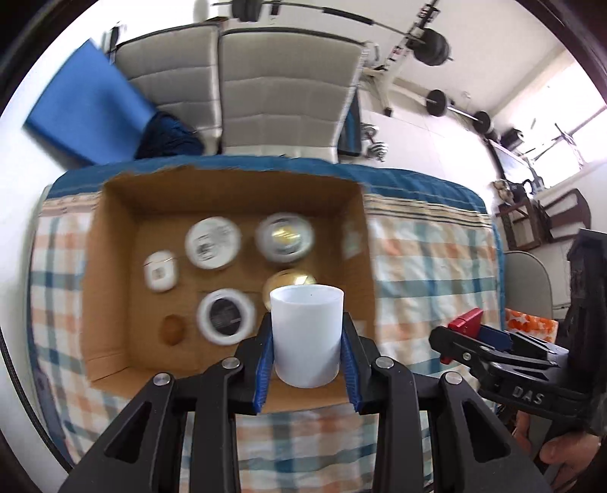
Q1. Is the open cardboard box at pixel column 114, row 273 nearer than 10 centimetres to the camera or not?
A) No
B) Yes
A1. A) No

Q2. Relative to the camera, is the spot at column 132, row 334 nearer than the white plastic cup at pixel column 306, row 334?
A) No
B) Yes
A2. A) No

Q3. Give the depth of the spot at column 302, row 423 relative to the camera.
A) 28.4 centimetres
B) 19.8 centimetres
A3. A) 28.4 centimetres

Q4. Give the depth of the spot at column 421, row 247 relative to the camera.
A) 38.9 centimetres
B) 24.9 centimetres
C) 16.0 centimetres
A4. A) 38.9 centimetres

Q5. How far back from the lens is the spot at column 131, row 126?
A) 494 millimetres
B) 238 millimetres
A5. A) 494 millimetres

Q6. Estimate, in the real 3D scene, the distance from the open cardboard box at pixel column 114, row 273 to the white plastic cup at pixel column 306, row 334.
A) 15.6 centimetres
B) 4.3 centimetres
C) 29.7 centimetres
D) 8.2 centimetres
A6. C) 29.7 centimetres

